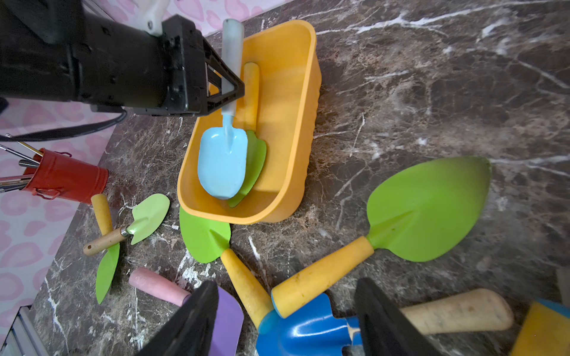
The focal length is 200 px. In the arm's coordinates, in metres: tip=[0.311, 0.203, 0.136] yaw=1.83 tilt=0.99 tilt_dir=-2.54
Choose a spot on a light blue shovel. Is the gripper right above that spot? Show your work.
Light blue shovel: at (222, 155)
Where the gripper would land: (341, 286)
Offset right in the picture ≈ -0.121 m
Offset up in the picture ≈ 0.139 m
Picture right, in the arm's axes = (cos(yaw), sin(yaw)) = (cos(1.83), sin(1.83)) = (-0.256, 0.967)
Picture up, in the arm's axes = (-sin(yaw), cos(yaw)) = (-0.967, -0.256)
Move = offset right * picture right + offset up * picture up = -0.121 * (-0.256, 0.967) + 0.139 * (-0.967, -0.256) = (-0.103, -0.153) m
New position = tip + move = (0.311, 0.203) + (-0.103, -0.153) = (0.208, 0.050) m
Distance to move = sqrt((-0.103)^2 + (-0.153)^2) = 0.184 m
Lined up (within 0.02 m)? 0.184 >= 0.02, so no
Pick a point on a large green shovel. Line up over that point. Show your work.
Large green shovel: at (424, 208)
Where the gripper would land: (341, 286)
Offset right in the picture ≈ 0.083 m
Offset up in the picture ≈ 0.060 m
Picture right, in the arm's axes = (cos(yaw), sin(yaw)) = (cos(1.83), sin(1.83)) = (-0.256, 0.967)
Picture up, in the arm's axes = (-sin(yaw), cos(yaw)) = (-0.967, -0.256)
Move = offset right * picture right + offset up * picture up = 0.083 * (-0.256, 0.967) + 0.060 * (-0.967, -0.256) = (-0.079, 0.065) m
New position = tip + move = (0.311, 0.203) + (-0.079, 0.065) = (0.232, 0.268) m
Distance to move = sqrt((-0.079)^2 + 0.065^2) = 0.102 m
Lined up already (within 0.02 m)? 0.102 >= 0.02, so no
